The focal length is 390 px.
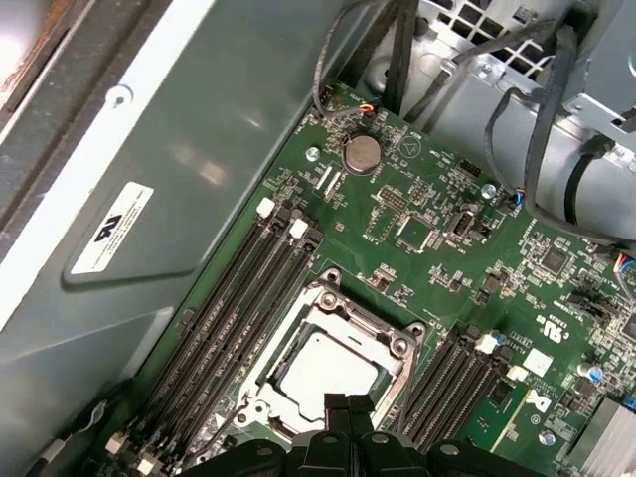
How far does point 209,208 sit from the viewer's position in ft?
0.584

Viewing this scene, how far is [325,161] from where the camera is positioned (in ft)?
0.729

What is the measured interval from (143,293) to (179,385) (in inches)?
3.10

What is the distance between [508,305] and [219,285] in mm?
162

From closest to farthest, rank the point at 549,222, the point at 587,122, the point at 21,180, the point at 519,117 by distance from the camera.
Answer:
the point at 21,180 < the point at 587,122 < the point at 549,222 < the point at 519,117

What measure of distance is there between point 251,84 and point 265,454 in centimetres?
12.0

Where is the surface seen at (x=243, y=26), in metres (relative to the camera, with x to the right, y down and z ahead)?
(-0.022, -0.063, 0.113)

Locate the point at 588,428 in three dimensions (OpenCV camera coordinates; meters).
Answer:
(0.148, 0.101, 0.213)

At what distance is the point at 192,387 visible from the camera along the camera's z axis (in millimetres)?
220

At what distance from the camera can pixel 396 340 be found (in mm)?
212

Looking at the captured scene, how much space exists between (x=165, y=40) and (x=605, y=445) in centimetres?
26.6

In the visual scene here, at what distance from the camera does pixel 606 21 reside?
0.144 m

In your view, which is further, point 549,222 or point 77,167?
point 549,222

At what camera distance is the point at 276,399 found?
212mm

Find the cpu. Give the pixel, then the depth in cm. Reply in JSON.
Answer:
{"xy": [328, 371], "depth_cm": 21.1}

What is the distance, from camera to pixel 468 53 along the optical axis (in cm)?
22.7

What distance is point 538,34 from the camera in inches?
7.56

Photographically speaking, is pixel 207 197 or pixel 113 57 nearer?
pixel 113 57
